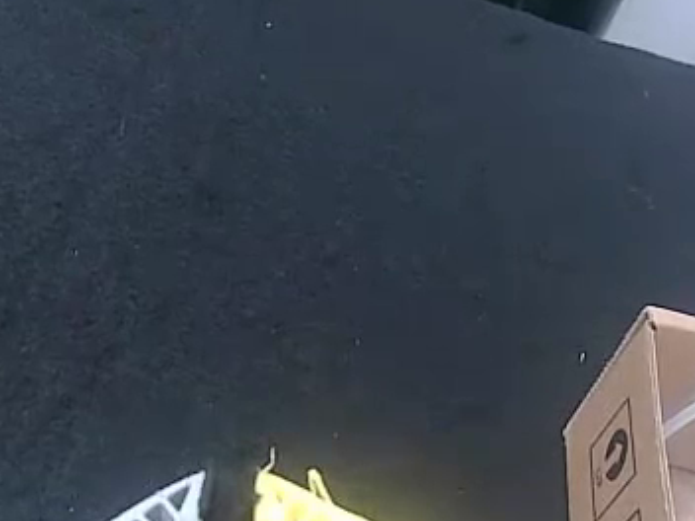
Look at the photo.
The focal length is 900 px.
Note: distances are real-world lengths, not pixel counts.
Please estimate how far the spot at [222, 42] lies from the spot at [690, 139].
8.1 inches
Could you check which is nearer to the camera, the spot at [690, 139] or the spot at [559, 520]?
the spot at [559, 520]
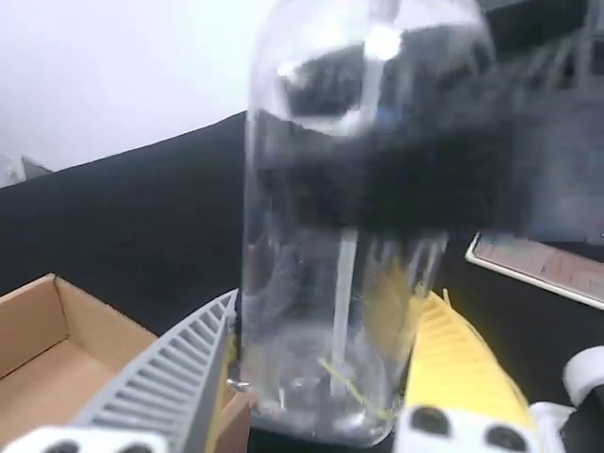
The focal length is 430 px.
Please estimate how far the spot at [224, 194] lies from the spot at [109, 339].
10.8 inches
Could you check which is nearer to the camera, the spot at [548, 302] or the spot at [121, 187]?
the spot at [548, 302]
